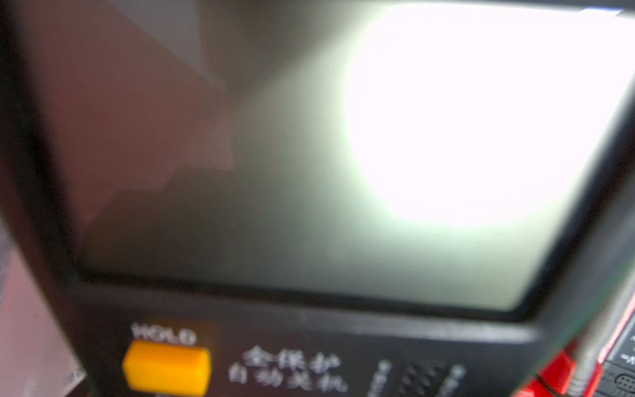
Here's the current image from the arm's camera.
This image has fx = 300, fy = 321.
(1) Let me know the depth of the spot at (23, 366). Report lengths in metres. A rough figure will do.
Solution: 0.20 m
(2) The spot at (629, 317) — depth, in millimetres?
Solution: 163 mm
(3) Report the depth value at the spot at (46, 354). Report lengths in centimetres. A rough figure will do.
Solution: 19 cm
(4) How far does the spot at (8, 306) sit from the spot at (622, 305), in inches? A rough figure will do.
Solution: 13 in
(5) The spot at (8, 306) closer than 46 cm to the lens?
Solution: Yes
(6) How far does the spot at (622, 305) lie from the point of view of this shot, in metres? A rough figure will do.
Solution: 0.13 m
